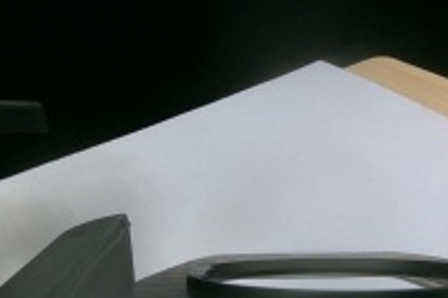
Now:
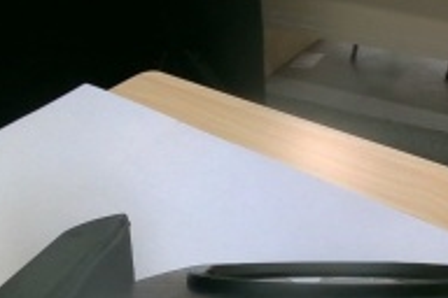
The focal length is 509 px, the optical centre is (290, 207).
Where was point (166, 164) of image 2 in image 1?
[408, 147]
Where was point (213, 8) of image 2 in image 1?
[427, 11]
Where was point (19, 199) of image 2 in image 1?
[254, 159]
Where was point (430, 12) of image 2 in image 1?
out of view
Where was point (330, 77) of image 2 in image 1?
out of view
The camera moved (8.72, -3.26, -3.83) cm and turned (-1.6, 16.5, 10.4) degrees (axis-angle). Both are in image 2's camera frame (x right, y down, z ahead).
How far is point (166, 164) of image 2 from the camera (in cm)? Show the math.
Same point in image 1: (408, 147)
Lens distortion: small
Corrected for the turn = (408, 147) rotated by (1.6, -16.5, -10.4) degrees = (247, 127)
Parallax in x = 247 - 166 = 81 px
Pixels from centre = 247 - 290 = -43 px
Depth = (focal length * move right - pixels from centre * move ahead) / parallax = (509 * 8.72 - (-43) * (-3.83)) / 81 = (4438.48 - 164.69) / 81 = 4273.79 / 81 = 52.8 cm
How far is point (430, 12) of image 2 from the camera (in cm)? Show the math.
Same point in image 1: out of view, so can't triangulate
Estimated depth ~ 146.5 cm
